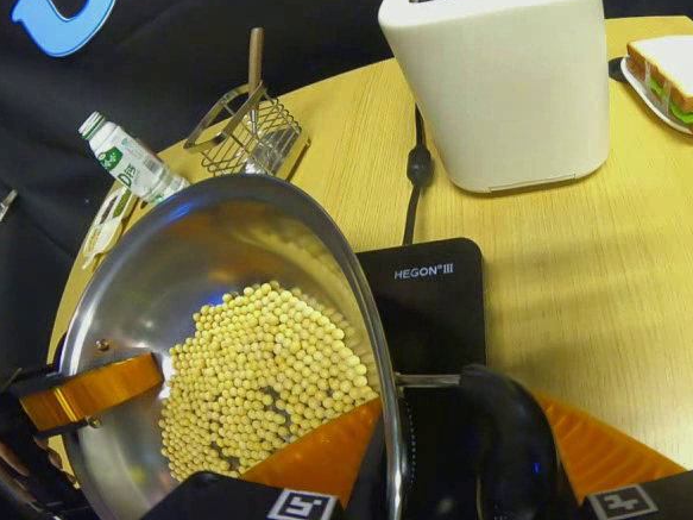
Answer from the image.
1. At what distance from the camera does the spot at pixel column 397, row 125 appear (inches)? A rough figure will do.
15 inches
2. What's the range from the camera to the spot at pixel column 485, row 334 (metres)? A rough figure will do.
0.17 metres
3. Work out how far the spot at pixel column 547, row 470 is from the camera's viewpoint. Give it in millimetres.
72 millimetres
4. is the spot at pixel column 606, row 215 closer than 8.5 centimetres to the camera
No
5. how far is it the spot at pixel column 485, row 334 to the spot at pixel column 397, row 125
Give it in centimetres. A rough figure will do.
28 centimetres
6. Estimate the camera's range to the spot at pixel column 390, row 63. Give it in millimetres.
462 millimetres
